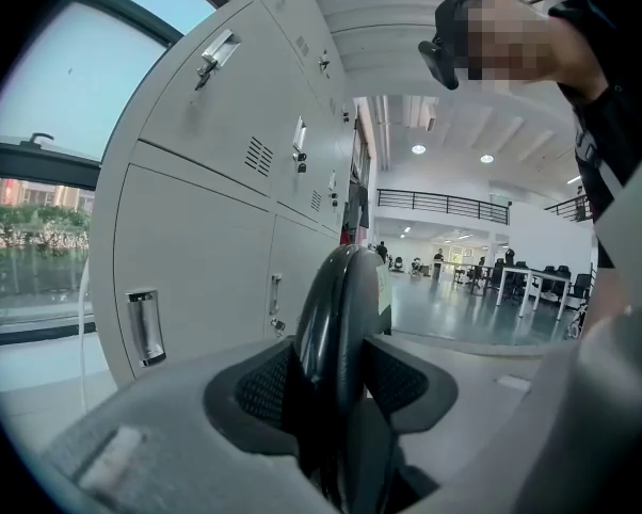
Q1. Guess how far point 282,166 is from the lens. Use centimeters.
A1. 34.5 centimeters.

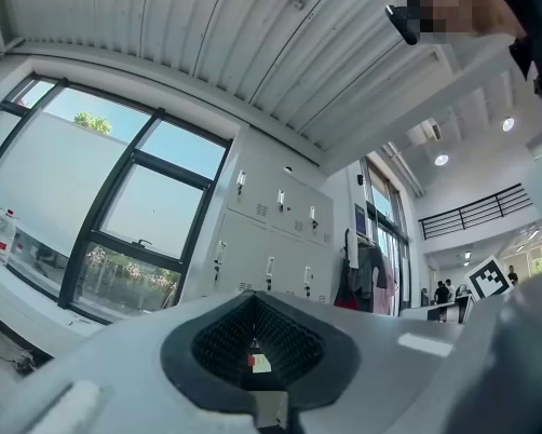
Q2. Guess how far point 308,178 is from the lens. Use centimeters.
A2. 199.9 centimeters.

